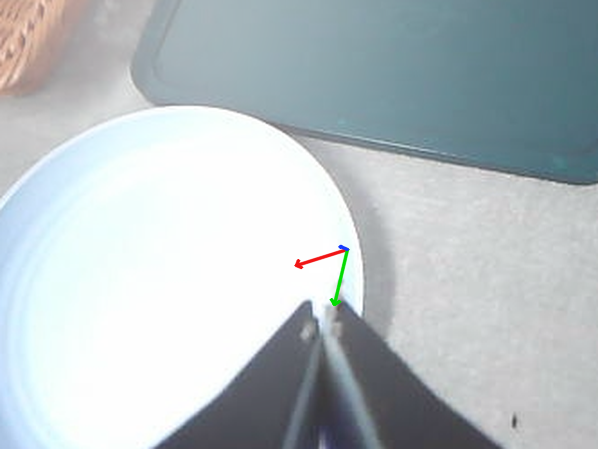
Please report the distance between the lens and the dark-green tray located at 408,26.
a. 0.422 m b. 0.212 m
a.
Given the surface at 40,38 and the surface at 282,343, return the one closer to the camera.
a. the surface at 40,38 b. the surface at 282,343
b.
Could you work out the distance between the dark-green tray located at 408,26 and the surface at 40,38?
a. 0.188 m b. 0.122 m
a.
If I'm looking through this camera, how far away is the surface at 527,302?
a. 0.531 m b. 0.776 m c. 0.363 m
c.
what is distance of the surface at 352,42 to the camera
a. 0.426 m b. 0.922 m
a.
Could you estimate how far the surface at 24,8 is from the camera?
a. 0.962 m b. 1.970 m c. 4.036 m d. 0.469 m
d.
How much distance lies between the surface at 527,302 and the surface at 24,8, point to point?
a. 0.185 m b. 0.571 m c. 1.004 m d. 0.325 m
d.
